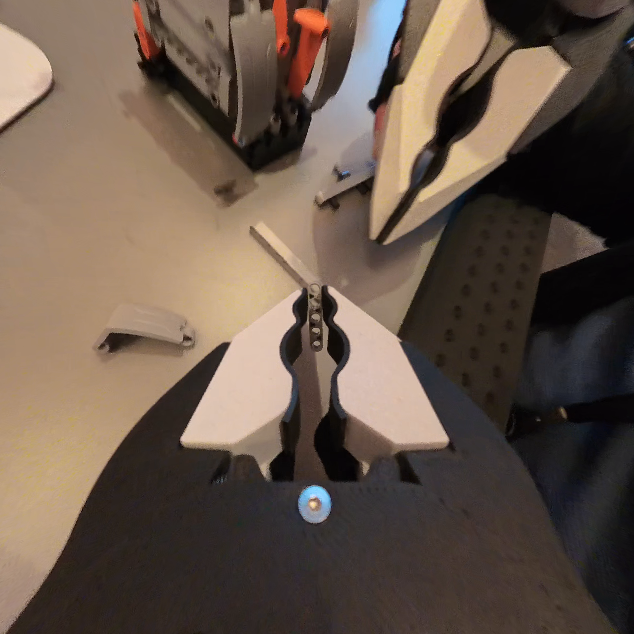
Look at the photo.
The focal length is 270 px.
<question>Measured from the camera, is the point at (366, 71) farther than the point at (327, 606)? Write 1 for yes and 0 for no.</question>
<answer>1</answer>
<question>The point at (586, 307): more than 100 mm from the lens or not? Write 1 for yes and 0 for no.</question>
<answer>1</answer>
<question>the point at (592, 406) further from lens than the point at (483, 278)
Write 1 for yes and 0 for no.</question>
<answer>0</answer>
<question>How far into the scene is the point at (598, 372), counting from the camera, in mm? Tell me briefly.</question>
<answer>179 mm.</answer>
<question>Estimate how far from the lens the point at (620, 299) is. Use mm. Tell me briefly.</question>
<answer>It's 198 mm away.</answer>
